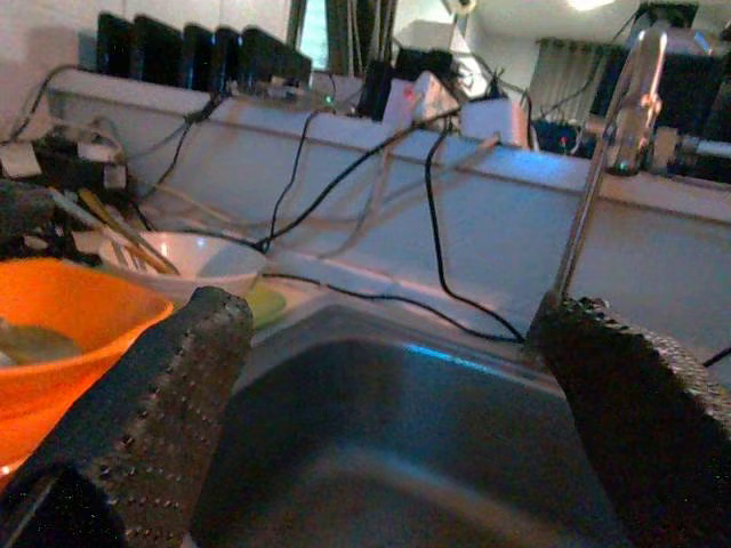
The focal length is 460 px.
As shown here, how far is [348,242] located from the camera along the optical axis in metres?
0.630

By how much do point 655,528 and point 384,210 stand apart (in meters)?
0.541

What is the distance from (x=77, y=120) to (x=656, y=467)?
970 mm

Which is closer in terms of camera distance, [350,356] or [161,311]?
[161,311]

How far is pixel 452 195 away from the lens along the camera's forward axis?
55.8 centimetres

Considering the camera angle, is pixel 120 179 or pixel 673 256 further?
pixel 120 179

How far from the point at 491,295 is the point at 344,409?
0.739ft

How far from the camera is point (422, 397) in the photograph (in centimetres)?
52.3

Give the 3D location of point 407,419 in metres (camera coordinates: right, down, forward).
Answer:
(0.049, 0.176, 0.529)

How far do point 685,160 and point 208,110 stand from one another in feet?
1.659

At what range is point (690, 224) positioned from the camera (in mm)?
475

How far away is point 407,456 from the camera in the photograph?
533 mm

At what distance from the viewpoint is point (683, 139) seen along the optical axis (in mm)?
290

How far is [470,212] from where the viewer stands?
55.4 cm

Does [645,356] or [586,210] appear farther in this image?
[586,210]

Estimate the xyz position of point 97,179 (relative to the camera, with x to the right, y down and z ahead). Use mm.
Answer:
(-405, -133, 692)

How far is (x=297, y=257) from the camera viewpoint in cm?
66.0

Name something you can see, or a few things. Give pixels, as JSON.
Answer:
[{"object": "ceiling lamp", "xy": [587, 6]}]
